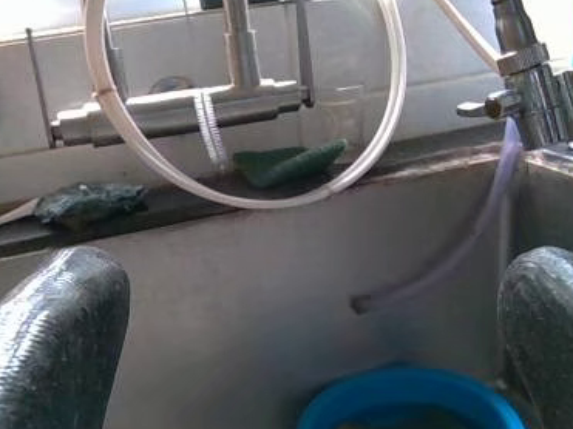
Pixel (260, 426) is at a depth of 49.1 centimeters.
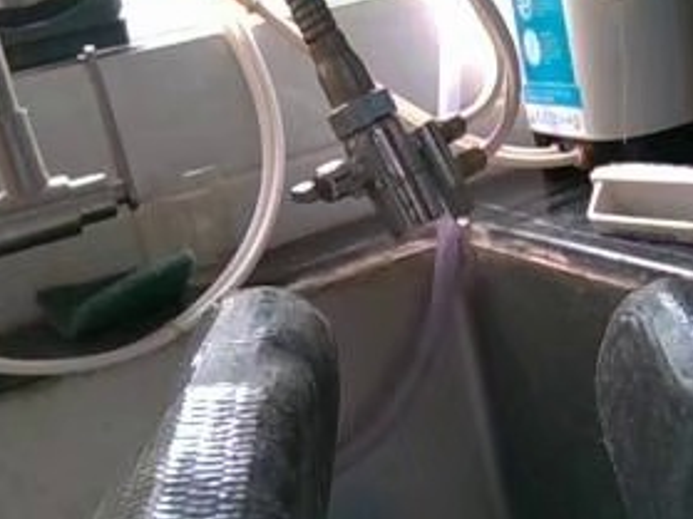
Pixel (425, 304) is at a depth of 52.2 centimeters.
